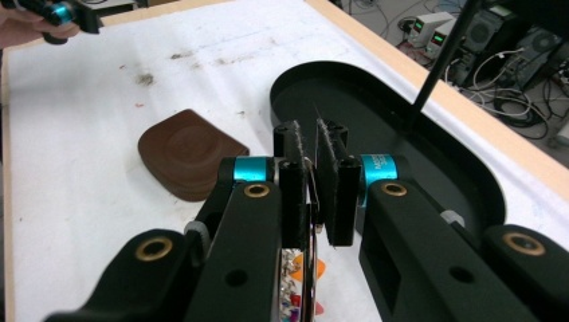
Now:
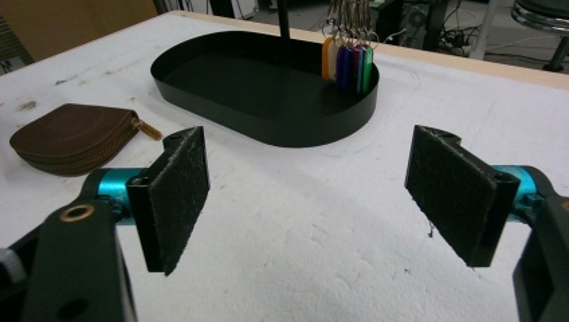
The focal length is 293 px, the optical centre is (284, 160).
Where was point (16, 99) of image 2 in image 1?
[135, 65]
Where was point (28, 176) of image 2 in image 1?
[145, 180]
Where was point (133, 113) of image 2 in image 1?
[247, 150]
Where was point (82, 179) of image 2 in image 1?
[191, 207]
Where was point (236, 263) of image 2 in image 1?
out of view
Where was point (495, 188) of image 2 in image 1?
on the gripper
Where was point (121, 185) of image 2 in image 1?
on the gripper
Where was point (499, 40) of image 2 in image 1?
out of view
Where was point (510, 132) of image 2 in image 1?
out of view
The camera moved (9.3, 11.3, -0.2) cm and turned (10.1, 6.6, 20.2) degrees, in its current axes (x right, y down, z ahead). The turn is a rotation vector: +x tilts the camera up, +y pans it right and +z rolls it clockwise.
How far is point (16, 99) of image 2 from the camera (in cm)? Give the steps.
Same point in image 1: (135, 65)
Lens distortion: small
Without the rotation = (135, 65) rotated by (-10.1, -6.6, -20.2) degrees = (78, 179)
Parallax in y = 179 − 99 = 80 px
Pixels from centre = 179 − 160 = 19 px
Depth = (focal length × move down − pixels from centre × move ahead) ÷ parallax = (293 × 11.3 − 19 × (-0.2)) ÷ 80 = (3310.9 − (-3.8)) ÷ 80 = 3314.7 ÷ 80 = 41.4 cm
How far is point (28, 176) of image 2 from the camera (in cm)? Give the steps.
Same point in image 1: (145, 180)
Lens distortion: small
Without the rotation = (145, 180) rotated by (-10.1, -6.6, -20.2) degrees = (121, 294)
Parallax in y = 294 − 176 = 118 px
Pixels from centre = 294 − 160 = 134 px
Depth = (focal length × move down − pixels from centre × move ahead) ÷ parallax = (293 × 11.3 − 134 × (-0.2)) ÷ 118 = (3310.9 − (-26.8)) ÷ 118 = 3337.7 ÷ 118 = 28.3 cm
